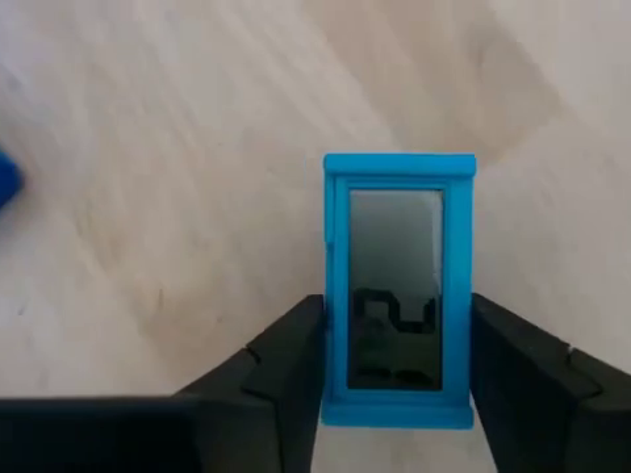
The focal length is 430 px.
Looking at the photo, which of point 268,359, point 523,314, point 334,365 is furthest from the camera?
point 523,314

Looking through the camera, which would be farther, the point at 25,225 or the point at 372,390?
the point at 25,225

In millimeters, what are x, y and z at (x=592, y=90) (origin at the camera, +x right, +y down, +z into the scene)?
(83, -44, 121)

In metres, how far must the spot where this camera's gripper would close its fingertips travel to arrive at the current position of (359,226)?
0.024

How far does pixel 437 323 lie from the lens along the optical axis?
0.323 feet

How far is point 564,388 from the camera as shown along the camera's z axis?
5.8 cm

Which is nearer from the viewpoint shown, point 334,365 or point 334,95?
point 334,365

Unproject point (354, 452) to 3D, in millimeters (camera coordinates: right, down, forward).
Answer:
(11, 62, 121)

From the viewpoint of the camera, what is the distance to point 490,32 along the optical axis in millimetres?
125

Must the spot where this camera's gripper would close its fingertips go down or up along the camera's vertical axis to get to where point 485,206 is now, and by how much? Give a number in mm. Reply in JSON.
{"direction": "up", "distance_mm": 28}

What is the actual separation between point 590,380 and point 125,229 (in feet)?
0.405

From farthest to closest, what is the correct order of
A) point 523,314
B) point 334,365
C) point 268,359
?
point 523,314 → point 334,365 → point 268,359

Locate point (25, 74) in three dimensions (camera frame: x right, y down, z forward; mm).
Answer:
(-89, -50, 138)

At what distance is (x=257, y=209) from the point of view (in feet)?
0.421

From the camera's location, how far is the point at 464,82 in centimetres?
12.5

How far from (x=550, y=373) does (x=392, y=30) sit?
0.107 metres

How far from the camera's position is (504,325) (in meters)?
0.082

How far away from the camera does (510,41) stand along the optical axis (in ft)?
0.408

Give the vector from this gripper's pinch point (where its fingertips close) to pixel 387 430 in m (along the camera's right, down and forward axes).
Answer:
(0.001, 0.036, 0.013)

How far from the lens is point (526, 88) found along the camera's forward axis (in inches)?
4.84

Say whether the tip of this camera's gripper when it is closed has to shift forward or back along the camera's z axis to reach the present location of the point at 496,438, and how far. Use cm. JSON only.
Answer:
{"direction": "back", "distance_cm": 2.8}

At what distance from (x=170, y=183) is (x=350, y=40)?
0.070m

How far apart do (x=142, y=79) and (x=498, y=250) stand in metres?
0.119

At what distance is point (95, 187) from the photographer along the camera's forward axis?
0.134 m

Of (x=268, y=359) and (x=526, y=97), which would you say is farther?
(x=526, y=97)
